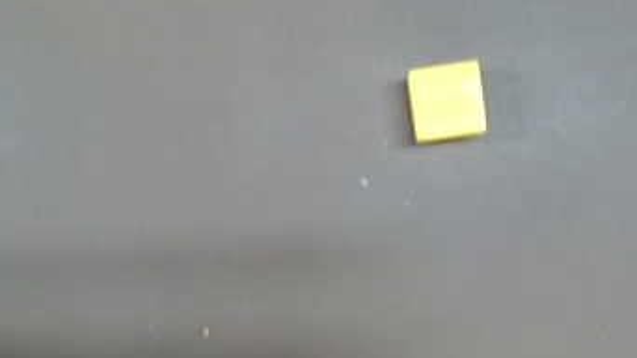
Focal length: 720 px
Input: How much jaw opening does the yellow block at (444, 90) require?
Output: It's about 5.2 cm across.
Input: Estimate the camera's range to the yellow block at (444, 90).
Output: The camera is 50.4 cm from the yellow block at (444, 90).
